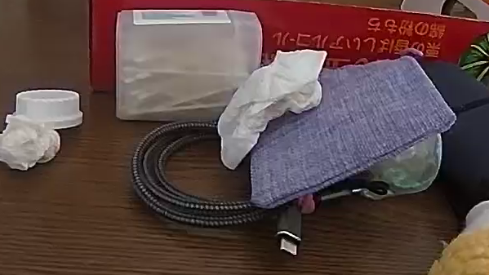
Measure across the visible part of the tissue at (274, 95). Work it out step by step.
Physical size ≈ 7.0 cm
Edges: (220, 137), (326, 56)
Size in the image = √((326 - 220)² + (137 - 56)²) = 133 px
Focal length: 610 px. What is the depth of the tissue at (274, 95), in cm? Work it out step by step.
Depth = focal length · physical size / size in the image = 610 · 7.0 / 133 = 32.1 cm
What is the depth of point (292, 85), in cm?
30.4
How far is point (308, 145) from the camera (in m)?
0.290
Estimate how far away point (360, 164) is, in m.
0.263
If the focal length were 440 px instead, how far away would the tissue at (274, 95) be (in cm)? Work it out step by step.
Depth = focal length · physical size / size in the image = 440 · 7.0 / 133 = 23.2 cm
